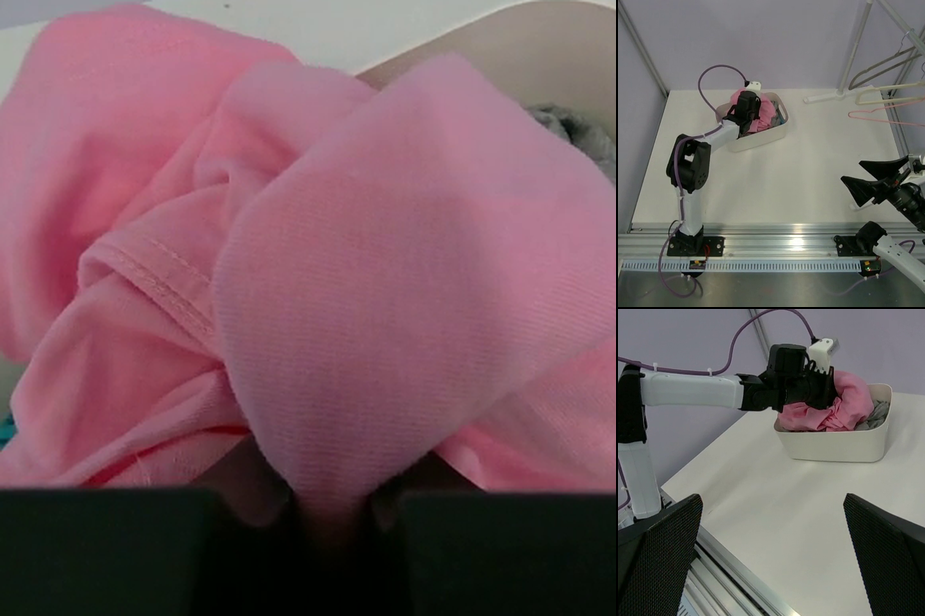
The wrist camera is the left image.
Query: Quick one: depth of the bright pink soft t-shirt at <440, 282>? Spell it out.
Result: eight centimetres
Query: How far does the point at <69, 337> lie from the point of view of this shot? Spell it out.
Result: eleven centimetres
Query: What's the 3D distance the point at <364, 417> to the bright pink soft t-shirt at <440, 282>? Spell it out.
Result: two centimetres
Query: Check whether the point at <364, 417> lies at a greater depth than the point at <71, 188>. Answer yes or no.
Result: no
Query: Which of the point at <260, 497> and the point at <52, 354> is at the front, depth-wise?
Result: the point at <260, 497>
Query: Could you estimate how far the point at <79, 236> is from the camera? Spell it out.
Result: fifteen centimetres
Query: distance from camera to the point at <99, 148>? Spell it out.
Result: fifteen centimetres
